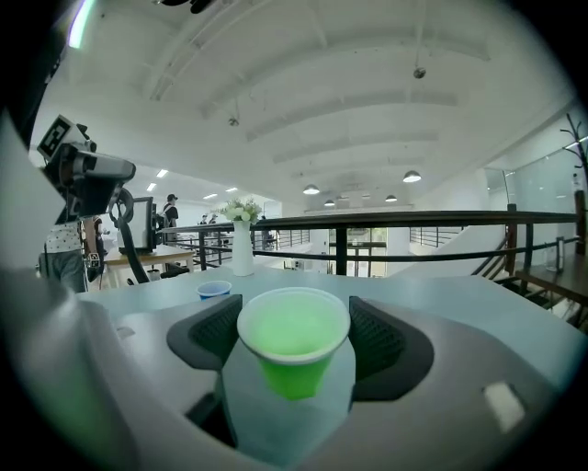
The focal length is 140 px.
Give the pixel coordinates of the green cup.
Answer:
(295, 348)

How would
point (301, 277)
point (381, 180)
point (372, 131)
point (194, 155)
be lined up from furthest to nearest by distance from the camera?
point (381, 180) → point (372, 131) → point (194, 155) → point (301, 277)

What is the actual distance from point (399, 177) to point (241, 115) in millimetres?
5858

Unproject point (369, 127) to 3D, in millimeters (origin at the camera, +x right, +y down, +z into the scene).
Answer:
(2035, -2826, 3013)

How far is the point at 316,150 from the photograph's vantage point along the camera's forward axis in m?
4.251

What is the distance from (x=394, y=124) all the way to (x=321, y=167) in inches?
119.79

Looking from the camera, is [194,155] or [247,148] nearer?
[194,155]

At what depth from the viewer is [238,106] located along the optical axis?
7.723 feet

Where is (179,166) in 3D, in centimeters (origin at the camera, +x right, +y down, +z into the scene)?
(-258.1, -146.5, 243.9)

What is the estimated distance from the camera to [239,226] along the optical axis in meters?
0.576

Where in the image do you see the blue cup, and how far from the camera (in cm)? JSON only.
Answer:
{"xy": [212, 289], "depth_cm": 27.5}

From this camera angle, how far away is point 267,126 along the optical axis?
3.164 metres

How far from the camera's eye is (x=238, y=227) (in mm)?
577

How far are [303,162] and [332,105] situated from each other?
2560mm

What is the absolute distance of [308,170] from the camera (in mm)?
5516

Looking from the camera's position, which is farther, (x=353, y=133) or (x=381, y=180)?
(x=381, y=180)

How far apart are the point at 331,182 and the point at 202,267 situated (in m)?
5.987

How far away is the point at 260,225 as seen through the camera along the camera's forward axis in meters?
0.953

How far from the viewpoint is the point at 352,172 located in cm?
519.2
